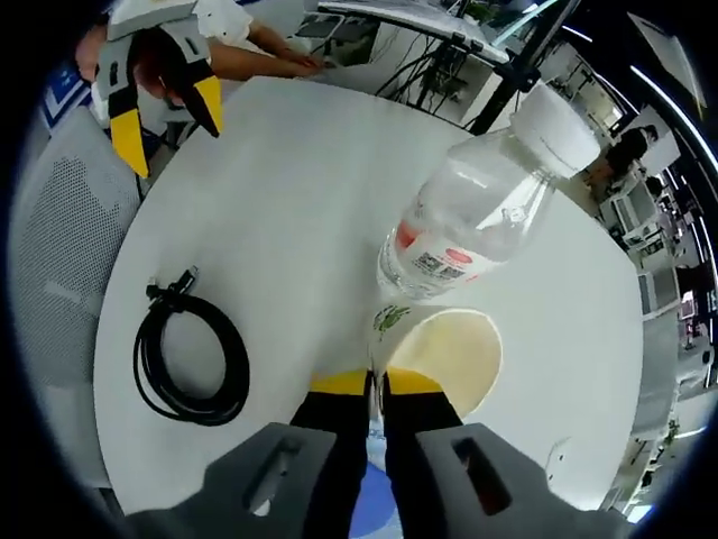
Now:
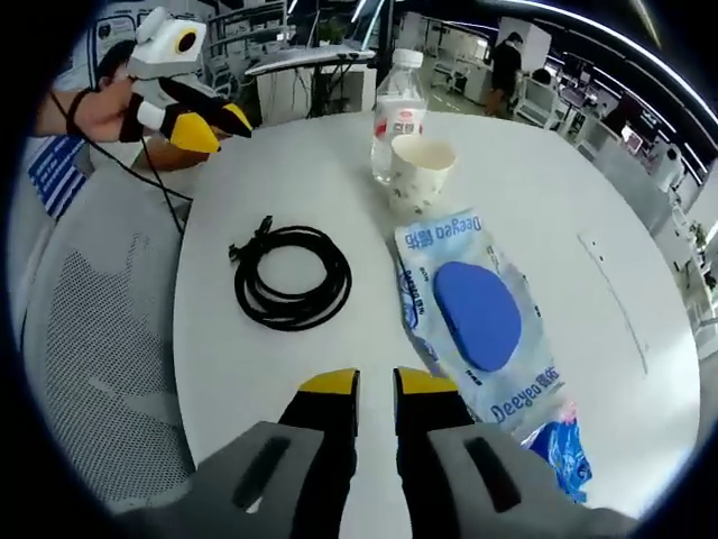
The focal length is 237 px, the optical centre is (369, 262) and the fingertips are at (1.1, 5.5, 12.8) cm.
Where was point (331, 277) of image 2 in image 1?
[219, 397]
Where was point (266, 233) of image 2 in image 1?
[182, 293]
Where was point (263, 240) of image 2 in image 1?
[174, 301]
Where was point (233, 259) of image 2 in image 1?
[149, 299]
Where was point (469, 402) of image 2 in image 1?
out of view
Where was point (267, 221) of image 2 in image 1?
[187, 278]
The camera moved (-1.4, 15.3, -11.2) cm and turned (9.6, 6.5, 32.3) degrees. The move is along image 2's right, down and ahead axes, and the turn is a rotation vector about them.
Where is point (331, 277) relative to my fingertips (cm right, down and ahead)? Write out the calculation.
Same point in image 1: (219, 397)
Lens distortion: too large to triangulate
Depth ≈ 20.7 cm
Right of the camera = (x − centre x) × depth / focal length = (331 − 369) × 20.7 / 237 = -3.3 cm
Down from the camera = (y − centre y) × depth / focal length = (277 − 262) × 20.7 / 237 = 1.3 cm
From the fingertips = (right, down, depth) − fingertips = (-3.3, 1.3, 20.7) − (1.1, 5.5, 12.8) = (-4.4, -4.2, 7.9) cm
Is that point where the fingertips would close? no
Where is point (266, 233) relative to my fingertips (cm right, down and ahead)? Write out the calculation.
Same point in image 1: (182, 293)
Lens distortion: too large to triangulate
Depth ≈ 22.3 cm
Right of the camera ≈ -10.5 cm
Down from the camera ≈ -3.0 cm
From the fingertips = (right, down, depth) − fingertips = (-10.5, -3.0, 22.3) − (1.1, 5.5, 12.8) = (-11.6, -8.5, 9.5) cm
Is that point where the fingertips would close? no
